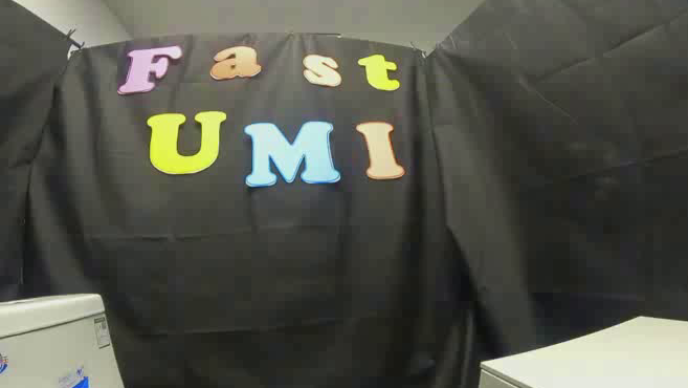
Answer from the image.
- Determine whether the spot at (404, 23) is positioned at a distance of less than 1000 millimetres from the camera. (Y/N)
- N
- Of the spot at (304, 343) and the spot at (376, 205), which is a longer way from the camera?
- Looks like the spot at (376, 205).
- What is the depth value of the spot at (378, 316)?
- I'd estimate 1187 millimetres.
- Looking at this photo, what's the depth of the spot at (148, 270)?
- Looks like 986 millimetres.
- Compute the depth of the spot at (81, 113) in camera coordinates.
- The camera is 1088 millimetres from the spot at (81, 113).
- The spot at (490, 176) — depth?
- Roughly 1170 millimetres from the viewpoint.
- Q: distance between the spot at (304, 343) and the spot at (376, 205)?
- They're about 659 millimetres apart.
